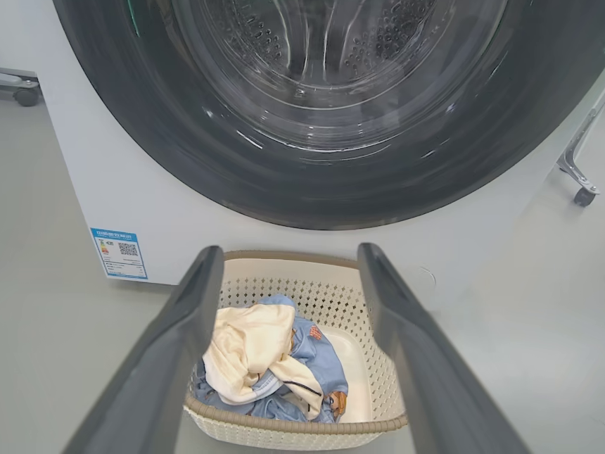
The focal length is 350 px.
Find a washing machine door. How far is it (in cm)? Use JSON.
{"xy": [157, 137], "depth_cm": 36.1}
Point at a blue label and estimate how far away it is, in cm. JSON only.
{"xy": [118, 255], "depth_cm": 52.2}
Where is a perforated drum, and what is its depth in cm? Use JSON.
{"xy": [397, 24], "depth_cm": 34.6}
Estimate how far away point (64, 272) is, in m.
0.58
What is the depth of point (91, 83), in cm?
32.8
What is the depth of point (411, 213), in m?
0.40
